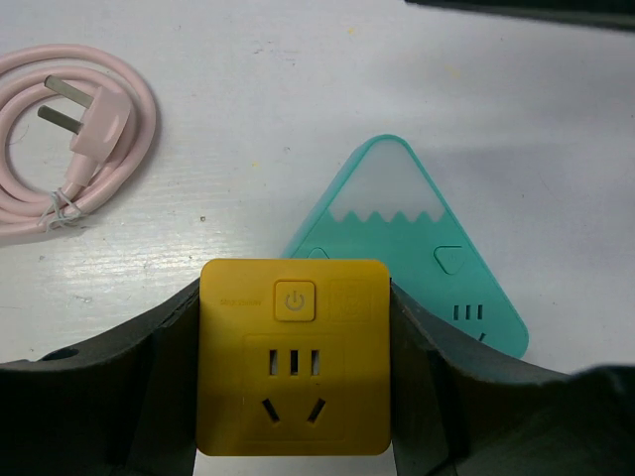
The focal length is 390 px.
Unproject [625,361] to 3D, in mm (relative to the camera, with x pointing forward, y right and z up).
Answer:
(233, 188, -73)

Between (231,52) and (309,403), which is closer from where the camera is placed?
(309,403)

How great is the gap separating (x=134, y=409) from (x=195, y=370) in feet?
0.125

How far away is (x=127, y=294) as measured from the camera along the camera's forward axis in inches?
8.24

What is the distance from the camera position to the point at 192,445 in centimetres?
11.3

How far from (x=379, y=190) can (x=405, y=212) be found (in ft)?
0.053

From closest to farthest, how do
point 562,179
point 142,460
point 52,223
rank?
point 142,460 → point 52,223 → point 562,179

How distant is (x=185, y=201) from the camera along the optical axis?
220mm

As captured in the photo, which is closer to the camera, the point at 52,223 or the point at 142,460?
the point at 142,460

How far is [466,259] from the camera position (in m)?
0.186

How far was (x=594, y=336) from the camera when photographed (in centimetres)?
23.3

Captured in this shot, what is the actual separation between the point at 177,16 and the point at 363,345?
23.2 cm

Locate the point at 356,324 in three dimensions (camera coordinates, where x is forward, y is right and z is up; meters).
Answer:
(0.118, 0.012, -0.026)

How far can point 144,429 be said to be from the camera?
0.267 feet

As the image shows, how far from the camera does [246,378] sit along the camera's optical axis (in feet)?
0.371

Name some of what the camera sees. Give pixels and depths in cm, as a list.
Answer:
- yellow socket cube (295, 397): 11.3 cm
- teal mountain-shaped light (412, 243): 18.3 cm

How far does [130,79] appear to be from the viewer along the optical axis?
22.1 centimetres

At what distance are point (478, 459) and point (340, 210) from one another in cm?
13.1
